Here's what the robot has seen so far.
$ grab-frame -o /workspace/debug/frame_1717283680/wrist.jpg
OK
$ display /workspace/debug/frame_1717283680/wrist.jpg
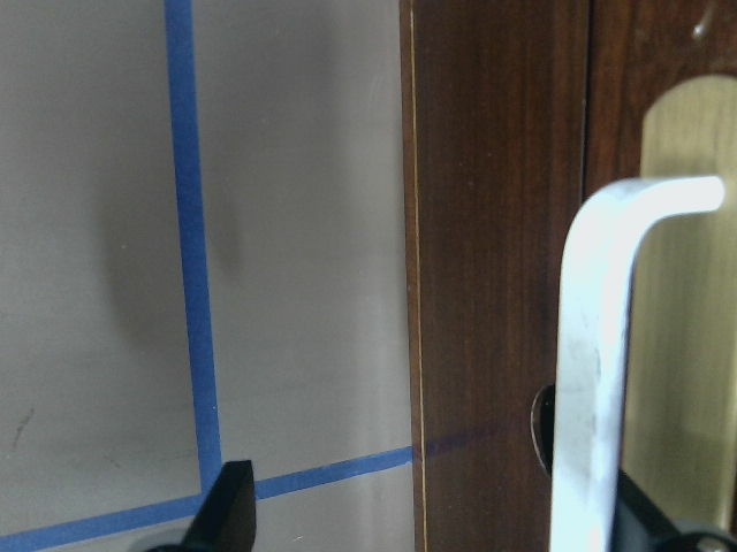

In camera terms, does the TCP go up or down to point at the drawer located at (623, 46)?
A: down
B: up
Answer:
B
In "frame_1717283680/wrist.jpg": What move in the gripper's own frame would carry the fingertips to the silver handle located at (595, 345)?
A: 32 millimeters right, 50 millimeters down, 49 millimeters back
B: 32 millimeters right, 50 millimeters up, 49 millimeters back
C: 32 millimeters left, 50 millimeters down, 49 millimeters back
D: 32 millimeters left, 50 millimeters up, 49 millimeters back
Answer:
B
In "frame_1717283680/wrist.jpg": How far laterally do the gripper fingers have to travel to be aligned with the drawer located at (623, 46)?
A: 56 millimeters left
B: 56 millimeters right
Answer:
B
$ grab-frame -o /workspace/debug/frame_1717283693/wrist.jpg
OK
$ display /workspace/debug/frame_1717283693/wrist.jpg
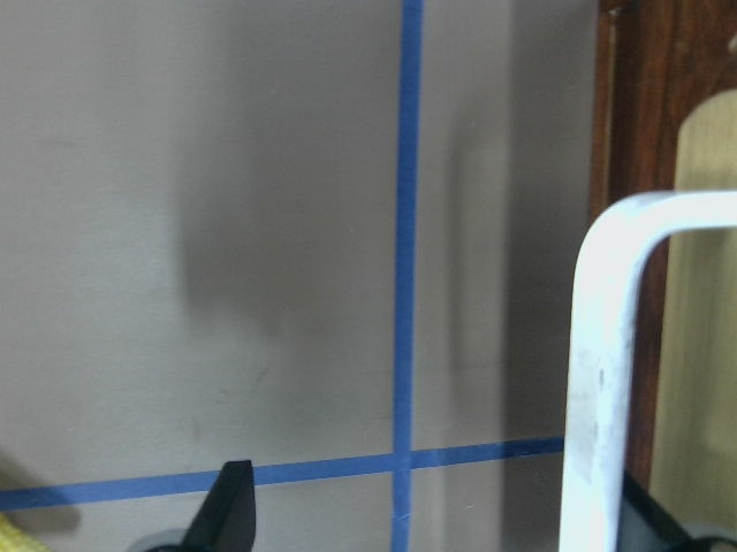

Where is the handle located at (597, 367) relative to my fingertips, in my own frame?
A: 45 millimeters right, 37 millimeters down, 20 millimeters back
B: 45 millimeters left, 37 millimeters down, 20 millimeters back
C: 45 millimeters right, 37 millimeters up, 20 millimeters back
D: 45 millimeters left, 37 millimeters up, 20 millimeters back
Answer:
C
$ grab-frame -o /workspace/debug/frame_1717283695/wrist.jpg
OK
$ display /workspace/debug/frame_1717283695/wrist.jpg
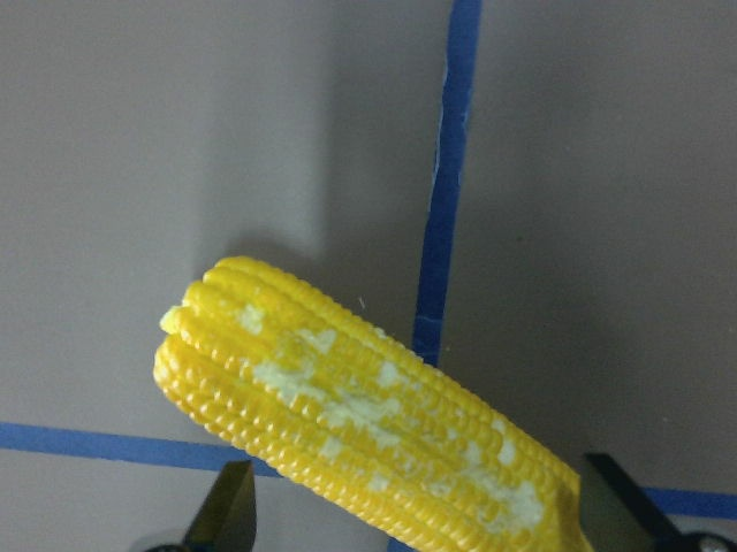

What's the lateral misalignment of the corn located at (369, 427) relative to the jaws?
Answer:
13 millimeters left.
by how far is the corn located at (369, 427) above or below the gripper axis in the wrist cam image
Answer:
18 millimeters up.
